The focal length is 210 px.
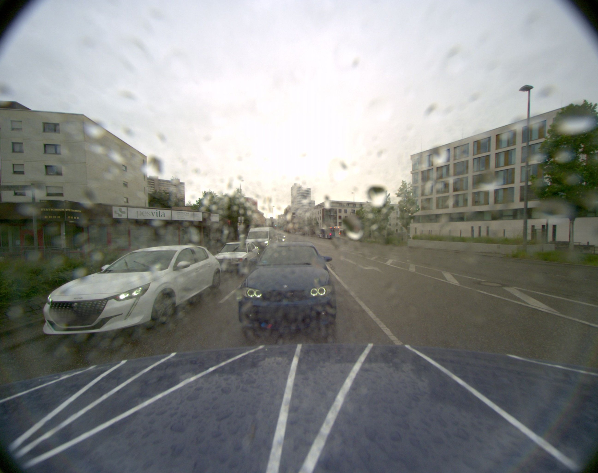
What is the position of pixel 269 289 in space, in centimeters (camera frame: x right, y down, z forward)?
(-51, 83, 345)

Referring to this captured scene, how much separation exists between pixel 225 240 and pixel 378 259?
33.4 metres

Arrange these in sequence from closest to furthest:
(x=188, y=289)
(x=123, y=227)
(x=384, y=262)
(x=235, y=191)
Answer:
1. (x=188, y=289)
2. (x=384, y=262)
3. (x=123, y=227)
4. (x=235, y=191)

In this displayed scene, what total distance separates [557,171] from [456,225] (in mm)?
37996

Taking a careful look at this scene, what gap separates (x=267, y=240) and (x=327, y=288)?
14.0 metres

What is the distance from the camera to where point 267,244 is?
1718 centimetres

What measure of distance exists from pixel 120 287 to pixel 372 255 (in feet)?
47.8

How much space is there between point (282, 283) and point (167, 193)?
68.5 m

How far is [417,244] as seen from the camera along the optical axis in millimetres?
21374

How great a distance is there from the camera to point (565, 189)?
10.5 metres

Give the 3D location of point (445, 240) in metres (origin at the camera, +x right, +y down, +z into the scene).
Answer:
(12.54, 0.11, 18.07)

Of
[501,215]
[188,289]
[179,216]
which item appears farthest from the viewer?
[501,215]

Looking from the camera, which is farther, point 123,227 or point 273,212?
point 273,212

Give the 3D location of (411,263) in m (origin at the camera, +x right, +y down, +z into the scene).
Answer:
(6.03, 1.35, 11.38)

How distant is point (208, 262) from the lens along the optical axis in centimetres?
634

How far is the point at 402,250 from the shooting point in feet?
61.9

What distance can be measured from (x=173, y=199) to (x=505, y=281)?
77987 millimetres

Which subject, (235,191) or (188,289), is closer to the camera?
(188,289)

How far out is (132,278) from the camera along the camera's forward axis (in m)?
4.06

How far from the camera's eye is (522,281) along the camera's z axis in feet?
23.3

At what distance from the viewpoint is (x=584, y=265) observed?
9397 millimetres

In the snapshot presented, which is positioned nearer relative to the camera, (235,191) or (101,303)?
(101,303)

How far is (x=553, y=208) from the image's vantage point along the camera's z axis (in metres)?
11.4
